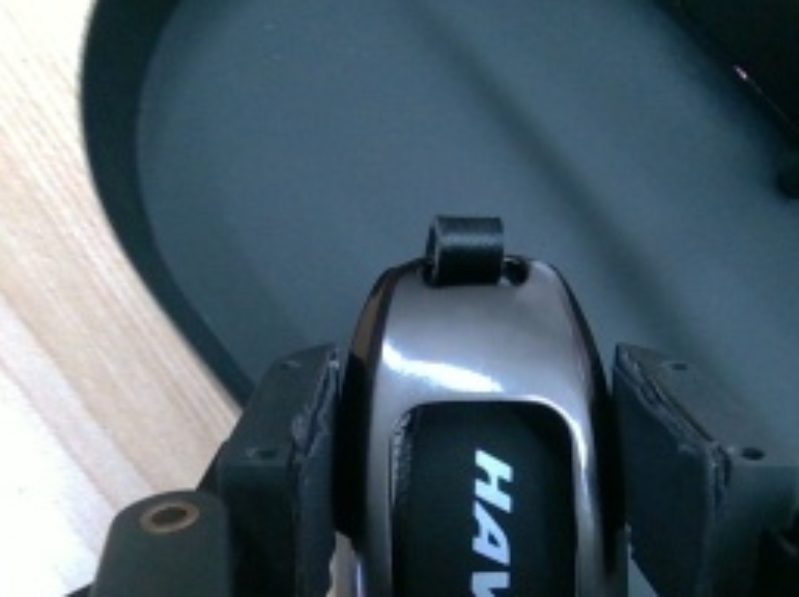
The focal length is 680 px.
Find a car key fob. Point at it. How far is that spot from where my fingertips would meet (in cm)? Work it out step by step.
Where the fingertips would meet: pixel (471, 412), depth: about 11.2 cm
Car key fob: pixel (480, 517), depth: about 8.7 cm
Ahead = object depth - fingertip depth = 8.7 - 11.2 = -2.5 cm
Right of the fingertips: about -0.1 cm
Down from the fingertips: about 1.2 cm
Straight-line distance = sqrt(ahead^2 + right^2 + down^2) = sqrt((-2.5)^2 + (-0.1)^2 + 1.2^2) = 2.8 cm
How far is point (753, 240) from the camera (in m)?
0.17
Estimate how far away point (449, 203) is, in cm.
17.6
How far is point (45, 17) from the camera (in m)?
0.18
